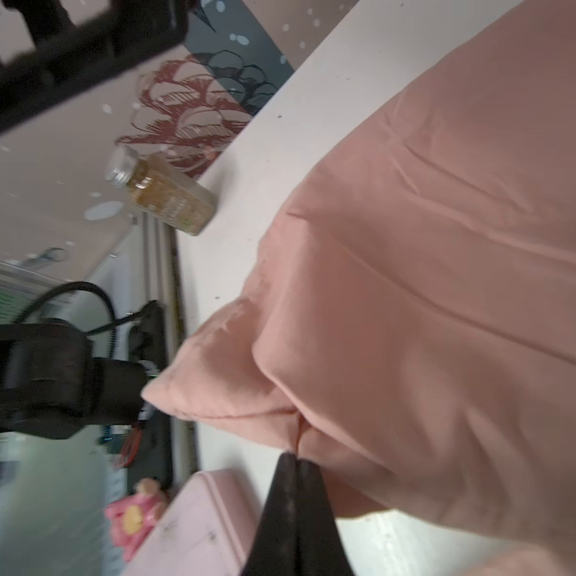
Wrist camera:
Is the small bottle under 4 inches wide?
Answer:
yes
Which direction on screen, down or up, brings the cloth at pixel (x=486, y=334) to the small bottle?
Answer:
up
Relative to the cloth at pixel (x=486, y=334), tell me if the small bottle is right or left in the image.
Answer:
left
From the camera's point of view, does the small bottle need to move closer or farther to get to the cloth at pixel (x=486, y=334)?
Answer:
closer
